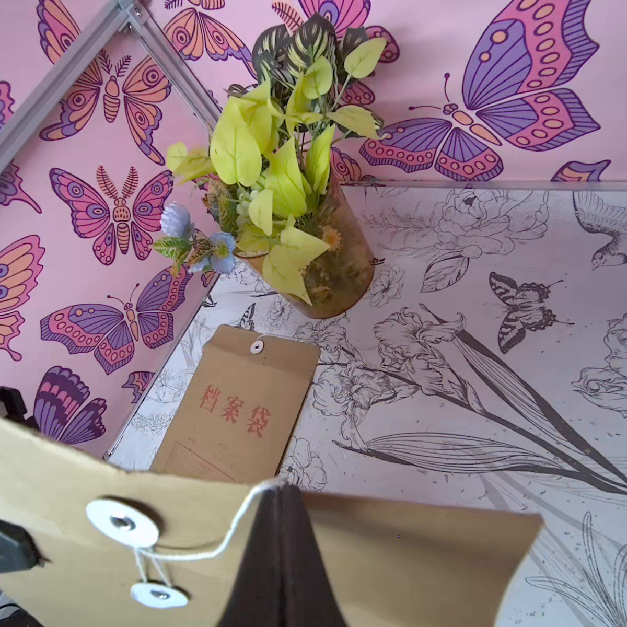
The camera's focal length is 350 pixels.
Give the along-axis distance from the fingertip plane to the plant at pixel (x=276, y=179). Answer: roughly 14.5 inches
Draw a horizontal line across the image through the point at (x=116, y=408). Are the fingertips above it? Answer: no
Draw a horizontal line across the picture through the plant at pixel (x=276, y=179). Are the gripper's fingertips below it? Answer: yes
